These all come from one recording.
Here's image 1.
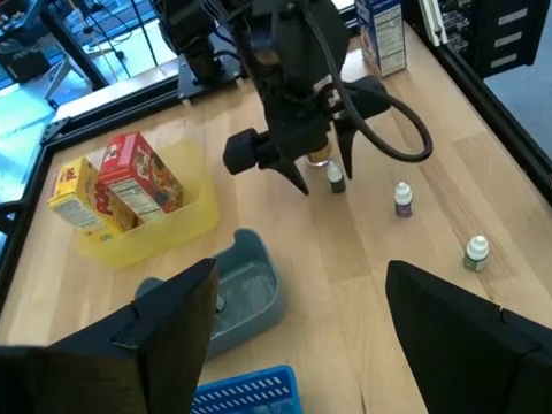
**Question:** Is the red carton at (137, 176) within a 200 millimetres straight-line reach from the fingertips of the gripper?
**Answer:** nope

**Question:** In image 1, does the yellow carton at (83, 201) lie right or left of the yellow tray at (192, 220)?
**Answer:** left

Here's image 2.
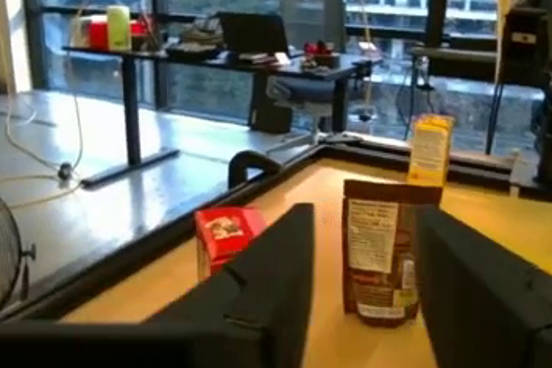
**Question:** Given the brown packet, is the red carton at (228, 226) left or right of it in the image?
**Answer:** left

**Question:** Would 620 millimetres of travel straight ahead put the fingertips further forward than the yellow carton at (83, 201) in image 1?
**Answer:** yep

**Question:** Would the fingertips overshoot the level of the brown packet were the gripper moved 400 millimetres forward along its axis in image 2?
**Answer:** yep

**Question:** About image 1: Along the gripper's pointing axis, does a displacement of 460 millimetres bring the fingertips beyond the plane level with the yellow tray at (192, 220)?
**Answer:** yep

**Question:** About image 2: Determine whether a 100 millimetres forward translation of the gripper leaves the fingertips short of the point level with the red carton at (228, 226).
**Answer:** yep

